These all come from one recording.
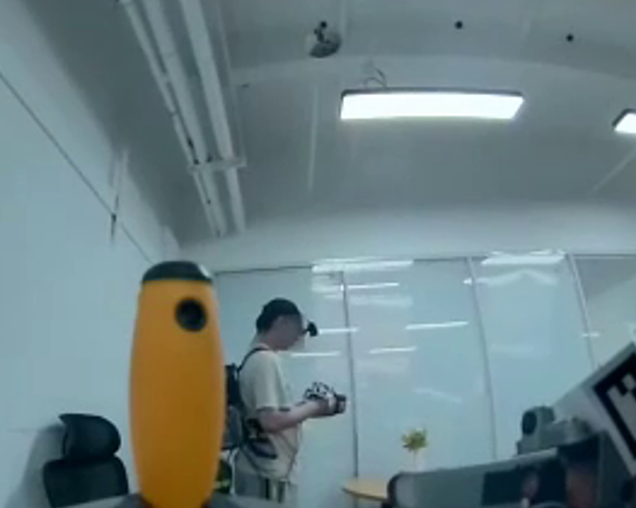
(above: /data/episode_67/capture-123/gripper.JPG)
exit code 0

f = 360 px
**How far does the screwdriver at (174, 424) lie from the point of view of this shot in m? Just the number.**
0.09

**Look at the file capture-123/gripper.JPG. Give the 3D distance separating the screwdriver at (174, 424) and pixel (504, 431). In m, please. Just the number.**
3.29

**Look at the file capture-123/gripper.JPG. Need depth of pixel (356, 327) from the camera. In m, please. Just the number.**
2.94

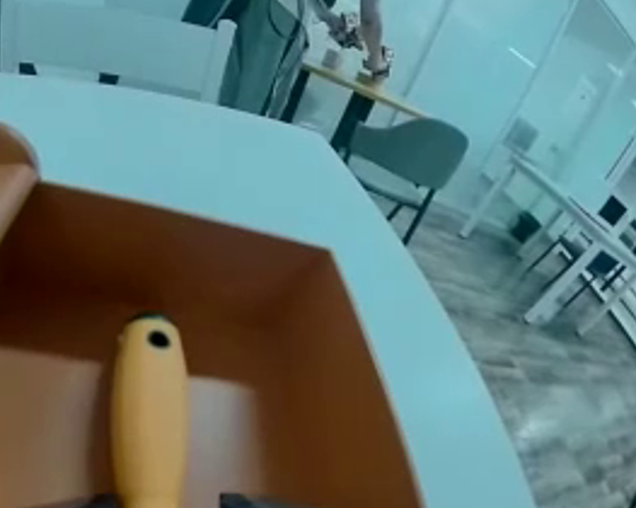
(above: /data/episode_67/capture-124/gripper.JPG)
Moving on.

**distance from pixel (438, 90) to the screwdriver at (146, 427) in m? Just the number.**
3.31

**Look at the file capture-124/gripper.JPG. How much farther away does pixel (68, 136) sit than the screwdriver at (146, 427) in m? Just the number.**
0.17

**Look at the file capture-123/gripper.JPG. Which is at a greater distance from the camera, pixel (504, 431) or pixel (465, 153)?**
pixel (465, 153)

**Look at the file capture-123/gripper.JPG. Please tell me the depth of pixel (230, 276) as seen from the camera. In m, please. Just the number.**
2.99

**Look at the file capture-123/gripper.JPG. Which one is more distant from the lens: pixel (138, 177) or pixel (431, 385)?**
pixel (431, 385)

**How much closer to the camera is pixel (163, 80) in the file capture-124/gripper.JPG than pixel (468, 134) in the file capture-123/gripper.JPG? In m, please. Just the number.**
3.25

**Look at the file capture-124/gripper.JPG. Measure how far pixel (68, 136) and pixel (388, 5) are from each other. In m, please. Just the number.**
2.79

